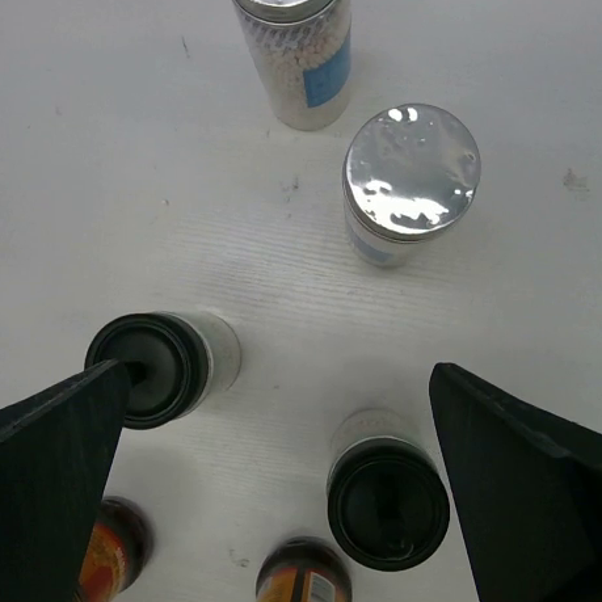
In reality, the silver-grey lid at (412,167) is 2 in wide.
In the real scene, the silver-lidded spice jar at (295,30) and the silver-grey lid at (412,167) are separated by 4 in, point to point.
